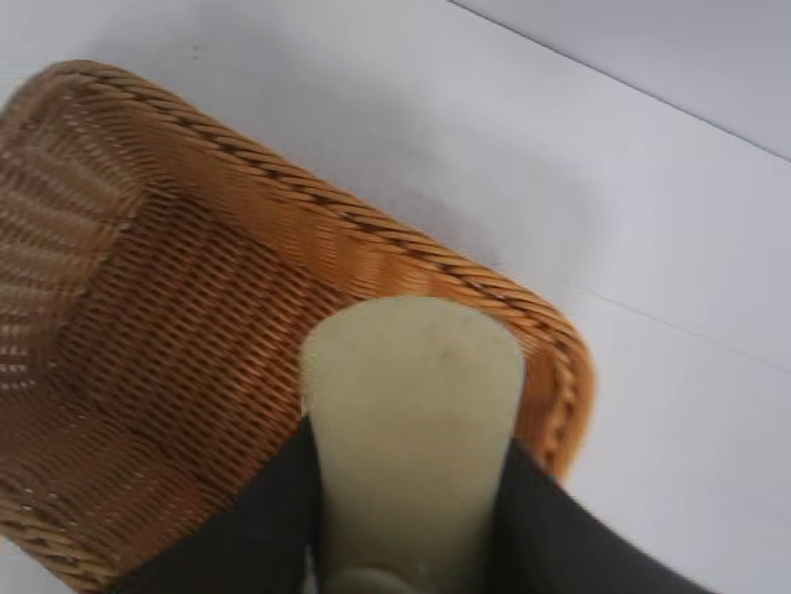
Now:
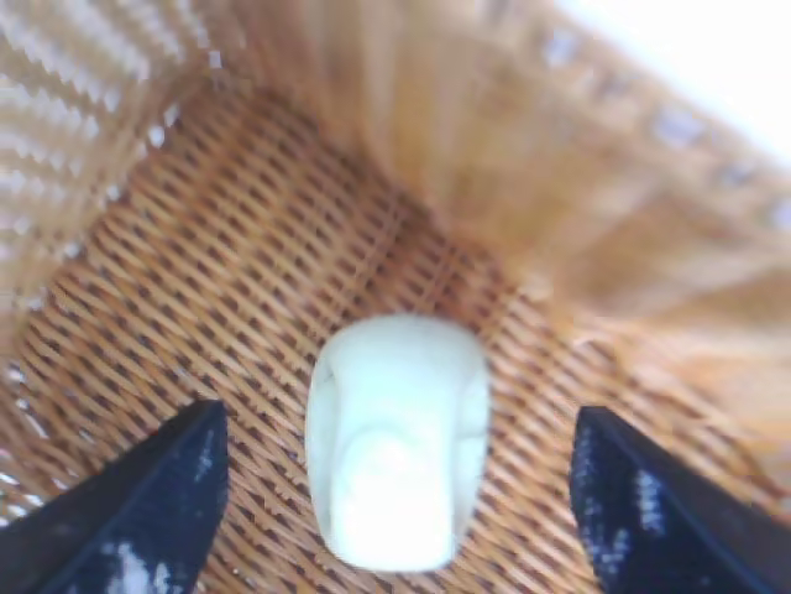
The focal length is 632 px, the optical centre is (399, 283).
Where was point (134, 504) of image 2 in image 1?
on the gripper
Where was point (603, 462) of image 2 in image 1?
on the gripper
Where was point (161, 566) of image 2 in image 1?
on the gripper
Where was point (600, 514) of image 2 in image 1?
on the gripper
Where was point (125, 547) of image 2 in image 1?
on the gripper
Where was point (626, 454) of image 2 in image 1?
on the gripper
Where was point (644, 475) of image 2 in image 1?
on the gripper
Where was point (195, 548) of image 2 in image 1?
on the gripper
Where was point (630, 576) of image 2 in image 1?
on the gripper
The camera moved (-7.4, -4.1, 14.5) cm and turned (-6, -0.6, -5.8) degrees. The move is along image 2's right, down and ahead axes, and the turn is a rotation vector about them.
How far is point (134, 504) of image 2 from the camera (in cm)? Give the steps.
In image 1: it moves with the camera, so can't triangulate
Depth ≈ 8.2 cm
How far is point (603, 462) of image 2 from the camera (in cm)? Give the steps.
In image 1: it moves with the camera, so can't triangulate
Depth ≈ 10.6 cm
